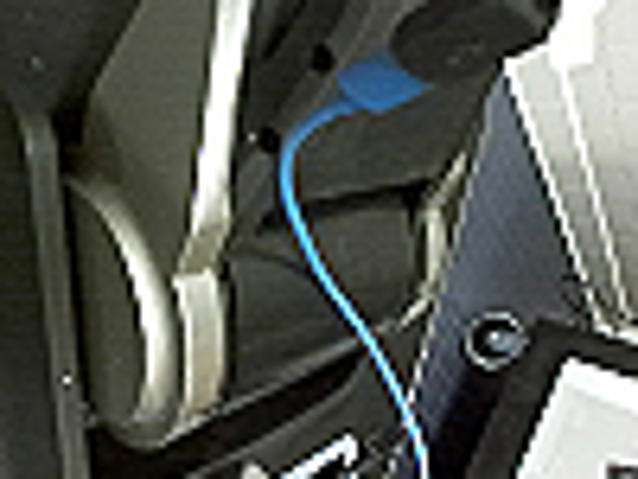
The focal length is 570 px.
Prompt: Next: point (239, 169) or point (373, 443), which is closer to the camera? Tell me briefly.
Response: Going with point (239, 169).

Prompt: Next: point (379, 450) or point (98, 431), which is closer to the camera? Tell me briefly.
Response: Going with point (98, 431).

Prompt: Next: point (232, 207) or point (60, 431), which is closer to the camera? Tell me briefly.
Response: Going with point (232, 207).

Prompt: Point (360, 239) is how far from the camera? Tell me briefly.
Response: I'd estimate 260 millimetres.

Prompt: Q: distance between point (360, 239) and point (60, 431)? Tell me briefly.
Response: approx 149 millimetres

